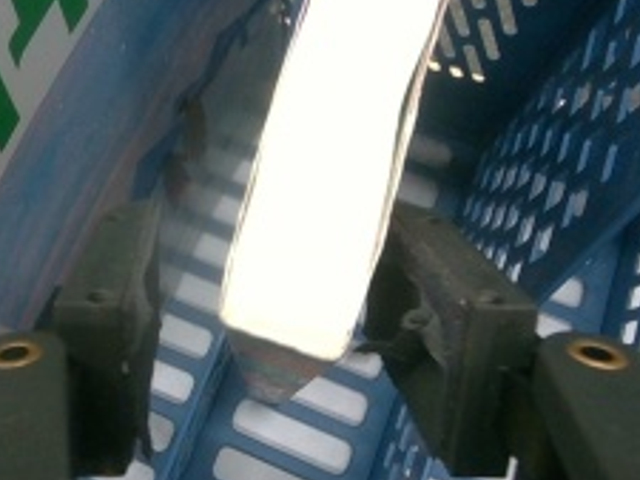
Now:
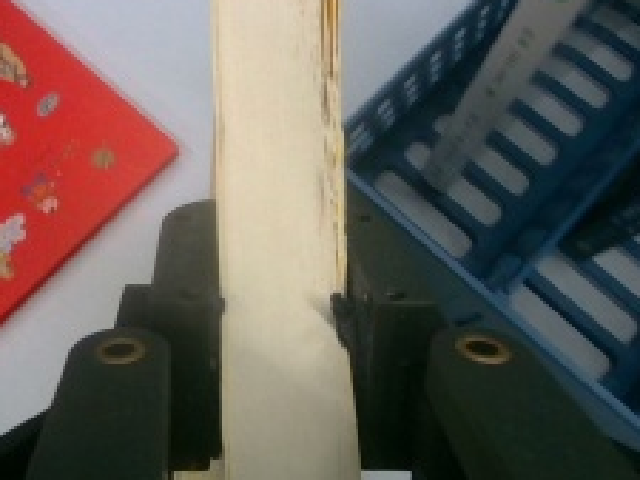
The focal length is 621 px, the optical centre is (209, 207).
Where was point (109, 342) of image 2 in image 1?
on the gripper
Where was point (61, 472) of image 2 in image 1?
on the gripper
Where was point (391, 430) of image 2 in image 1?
on the gripper
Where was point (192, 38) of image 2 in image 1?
out of view
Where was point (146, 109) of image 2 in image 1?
out of view
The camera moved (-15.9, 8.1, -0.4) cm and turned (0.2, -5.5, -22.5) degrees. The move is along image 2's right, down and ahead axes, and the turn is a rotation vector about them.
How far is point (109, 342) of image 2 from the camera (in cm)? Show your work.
Same point in image 1: it moves with the camera, so can't triangulate
Depth ≈ 7.4 cm
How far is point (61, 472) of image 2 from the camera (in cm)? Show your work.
Same point in image 1: it moves with the camera, so can't triangulate
Depth ≈ 5.4 cm
